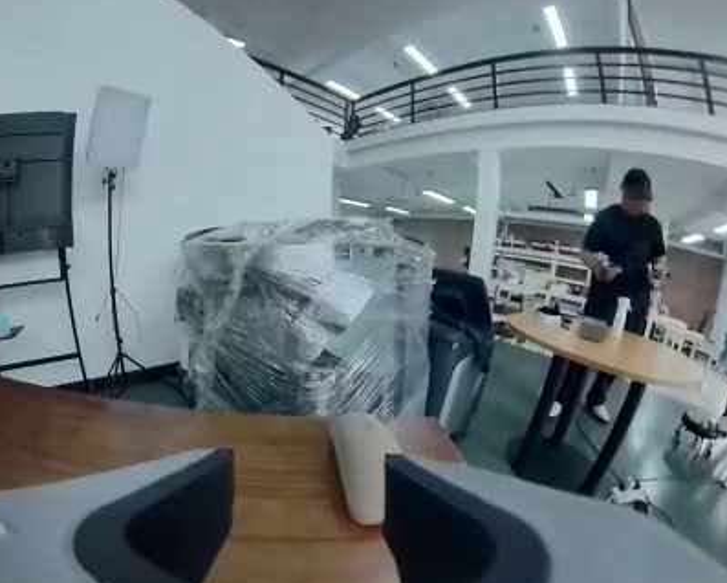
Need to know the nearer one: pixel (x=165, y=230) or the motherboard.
Motherboard not found

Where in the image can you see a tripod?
(x=116, y=127)

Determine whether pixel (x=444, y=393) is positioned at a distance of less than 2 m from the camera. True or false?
True

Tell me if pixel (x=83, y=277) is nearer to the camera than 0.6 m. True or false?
False

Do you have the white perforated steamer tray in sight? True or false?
False

